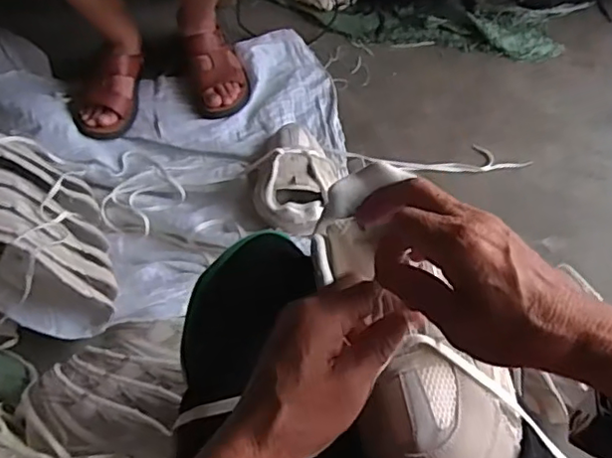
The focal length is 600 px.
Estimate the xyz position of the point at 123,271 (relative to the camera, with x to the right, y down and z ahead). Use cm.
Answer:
(-33.5, 7.9, 116.3)

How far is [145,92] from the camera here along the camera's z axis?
4.734 ft

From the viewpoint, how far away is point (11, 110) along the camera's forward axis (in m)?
1.38

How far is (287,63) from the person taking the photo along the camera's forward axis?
1.43 m

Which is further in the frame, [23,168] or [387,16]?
[387,16]

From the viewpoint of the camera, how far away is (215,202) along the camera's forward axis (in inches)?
46.90

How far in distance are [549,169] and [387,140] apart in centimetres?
36.4

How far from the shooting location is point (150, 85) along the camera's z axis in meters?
1.45

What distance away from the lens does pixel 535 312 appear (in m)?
0.27

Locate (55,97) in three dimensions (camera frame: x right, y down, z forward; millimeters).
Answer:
(-565, -301, 1429)

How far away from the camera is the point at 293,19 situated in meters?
1.57

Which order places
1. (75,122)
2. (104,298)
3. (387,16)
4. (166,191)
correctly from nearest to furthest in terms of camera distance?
(104,298)
(166,191)
(75,122)
(387,16)

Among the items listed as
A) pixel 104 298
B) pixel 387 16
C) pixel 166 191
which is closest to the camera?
pixel 104 298

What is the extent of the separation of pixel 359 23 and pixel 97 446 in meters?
1.15

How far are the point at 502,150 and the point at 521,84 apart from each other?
9.29 inches

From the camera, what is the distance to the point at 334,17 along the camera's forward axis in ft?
5.02

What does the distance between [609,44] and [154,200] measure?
1.21 metres

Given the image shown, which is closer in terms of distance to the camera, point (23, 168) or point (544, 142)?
point (23, 168)

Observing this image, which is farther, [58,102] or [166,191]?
[58,102]

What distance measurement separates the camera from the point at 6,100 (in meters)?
1.40

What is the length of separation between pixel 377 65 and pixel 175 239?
64.4 cm

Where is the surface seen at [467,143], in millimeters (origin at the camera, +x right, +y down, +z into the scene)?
(362, -192, 1300)

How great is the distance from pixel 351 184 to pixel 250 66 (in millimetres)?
980
